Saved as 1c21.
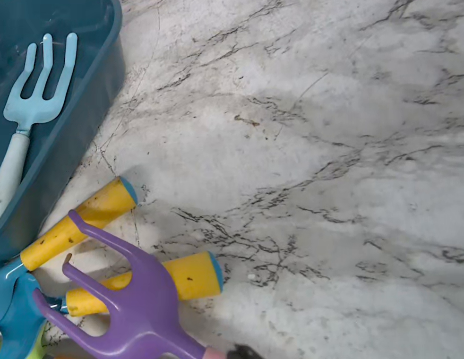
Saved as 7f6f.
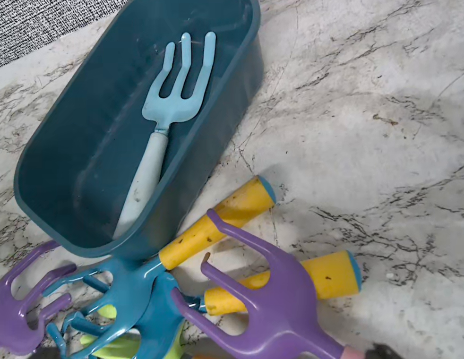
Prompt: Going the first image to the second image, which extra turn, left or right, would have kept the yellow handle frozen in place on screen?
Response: Right.

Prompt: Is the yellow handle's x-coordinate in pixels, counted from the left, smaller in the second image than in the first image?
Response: No.

